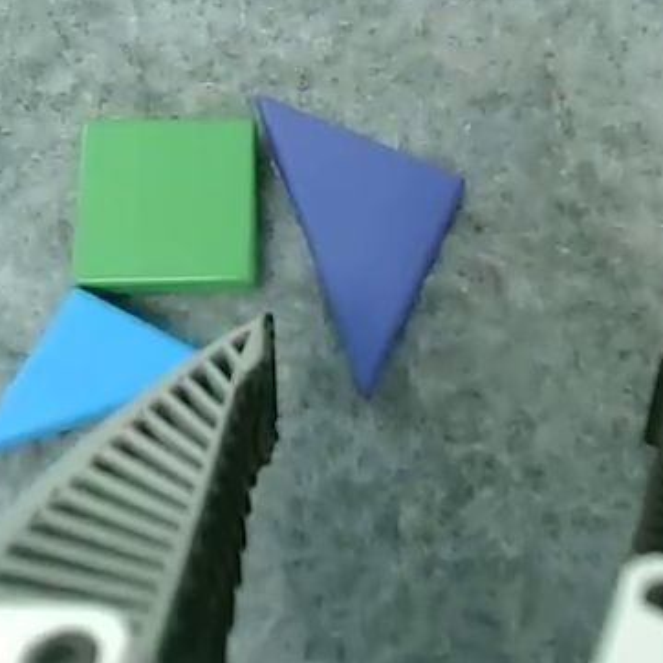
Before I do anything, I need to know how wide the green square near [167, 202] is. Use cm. 3.6cm
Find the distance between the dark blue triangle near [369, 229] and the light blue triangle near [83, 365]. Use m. 0.059m
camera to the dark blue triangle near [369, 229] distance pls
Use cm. 16.4cm
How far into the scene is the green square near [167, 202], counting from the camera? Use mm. 161mm
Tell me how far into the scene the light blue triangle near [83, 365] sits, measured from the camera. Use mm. 148mm
